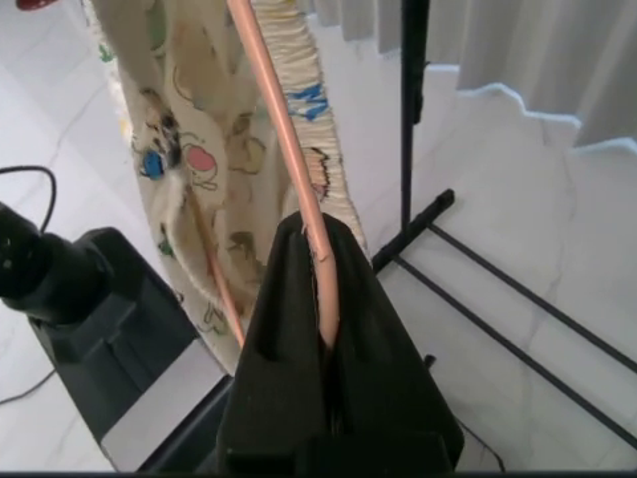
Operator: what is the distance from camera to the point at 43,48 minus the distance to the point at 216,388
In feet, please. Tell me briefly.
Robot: About 5.5 feet further away.
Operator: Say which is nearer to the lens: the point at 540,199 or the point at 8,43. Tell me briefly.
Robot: The point at 540,199 is in front.
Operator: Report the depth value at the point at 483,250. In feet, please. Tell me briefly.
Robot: Its depth is about 4.0 feet.
